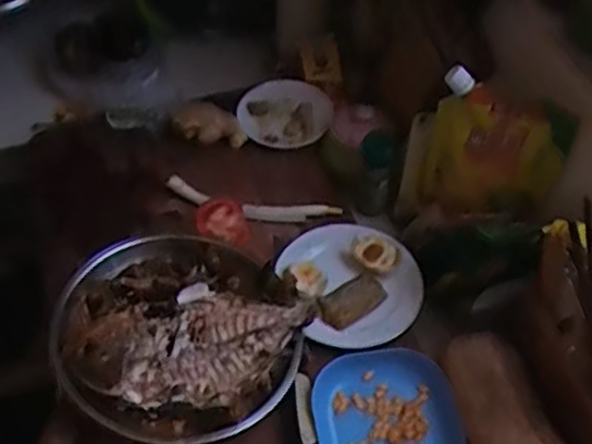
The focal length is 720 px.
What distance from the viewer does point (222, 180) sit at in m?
0.89

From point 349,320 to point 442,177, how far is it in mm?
185

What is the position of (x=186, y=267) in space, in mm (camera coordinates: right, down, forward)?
(-113, 47, 739)

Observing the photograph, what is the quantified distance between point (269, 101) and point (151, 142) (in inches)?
6.58

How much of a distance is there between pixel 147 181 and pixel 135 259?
161 mm

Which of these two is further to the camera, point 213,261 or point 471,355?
point 213,261

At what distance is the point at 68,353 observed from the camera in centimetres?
64.4

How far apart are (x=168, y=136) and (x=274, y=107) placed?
5.77 inches

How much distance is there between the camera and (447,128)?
718 mm

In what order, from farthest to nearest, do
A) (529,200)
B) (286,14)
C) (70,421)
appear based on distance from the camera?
(286,14), (529,200), (70,421)

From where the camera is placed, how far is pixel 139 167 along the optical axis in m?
0.85

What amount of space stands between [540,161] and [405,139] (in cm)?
14.7

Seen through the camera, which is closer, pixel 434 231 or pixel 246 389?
pixel 246 389

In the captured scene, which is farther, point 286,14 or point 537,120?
point 286,14

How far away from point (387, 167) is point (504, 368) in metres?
0.27

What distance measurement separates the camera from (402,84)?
2.841 feet

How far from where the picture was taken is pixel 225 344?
682 mm

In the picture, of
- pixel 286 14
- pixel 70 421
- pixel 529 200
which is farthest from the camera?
pixel 286 14

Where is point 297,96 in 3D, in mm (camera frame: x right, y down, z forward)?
(2, -158, 908)

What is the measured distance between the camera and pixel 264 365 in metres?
0.67

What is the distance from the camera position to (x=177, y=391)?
641 mm

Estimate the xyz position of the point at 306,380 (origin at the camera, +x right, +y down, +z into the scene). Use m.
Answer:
(0.010, 0.148, 0.674)

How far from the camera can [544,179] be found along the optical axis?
698mm
